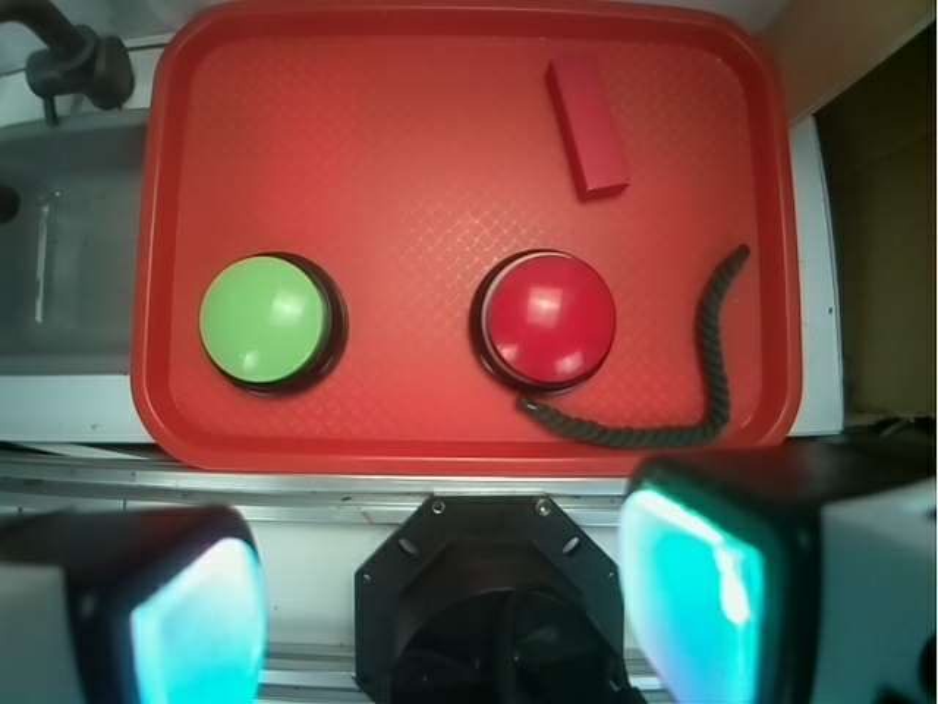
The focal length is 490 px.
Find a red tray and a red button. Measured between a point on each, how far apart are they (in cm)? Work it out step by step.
Red tray: pixel (396, 118), depth: about 29.5 cm
Red button: pixel (551, 321), depth: about 25.2 cm
Difference across the image: about 15.6 cm
Depth difference = 29.5 - 25.2 = 4.3 cm
Total distance = sqrt(difference across the image^2 + depth difference^2) = sqrt(15.6^2 + 4.3^2) = 16.2 cm
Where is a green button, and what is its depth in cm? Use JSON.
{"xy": [264, 321], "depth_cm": 25.5}
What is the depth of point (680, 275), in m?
0.288
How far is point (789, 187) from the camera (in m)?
0.279
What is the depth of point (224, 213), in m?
0.291
